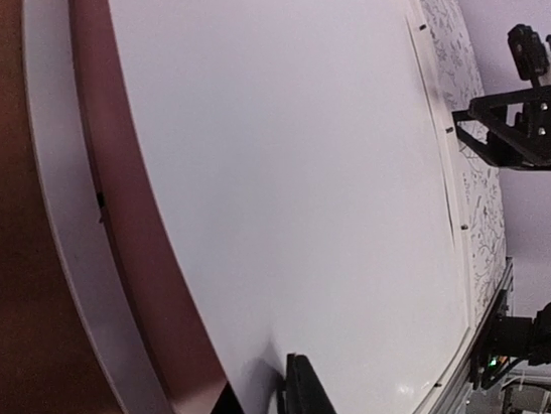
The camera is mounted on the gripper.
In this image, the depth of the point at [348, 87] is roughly 17.9 cm.
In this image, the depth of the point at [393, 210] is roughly 20.5 cm.
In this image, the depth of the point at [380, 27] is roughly 22.4 cm.
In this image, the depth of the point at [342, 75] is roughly 17.7 cm.
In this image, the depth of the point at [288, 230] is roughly 13.5 cm.
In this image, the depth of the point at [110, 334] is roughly 9.2 cm.
